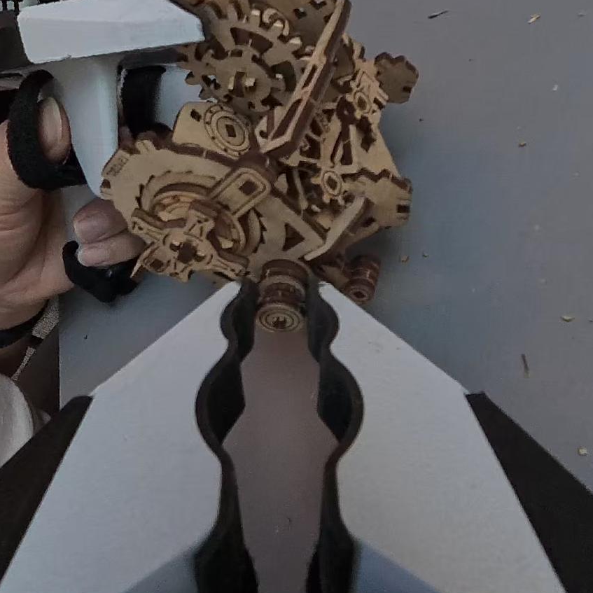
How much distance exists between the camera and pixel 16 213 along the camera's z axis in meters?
0.231

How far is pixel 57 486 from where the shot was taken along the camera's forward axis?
0.076 metres

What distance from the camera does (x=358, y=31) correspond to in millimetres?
243

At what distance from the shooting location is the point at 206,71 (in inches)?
6.46

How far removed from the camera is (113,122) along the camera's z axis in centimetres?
18.5
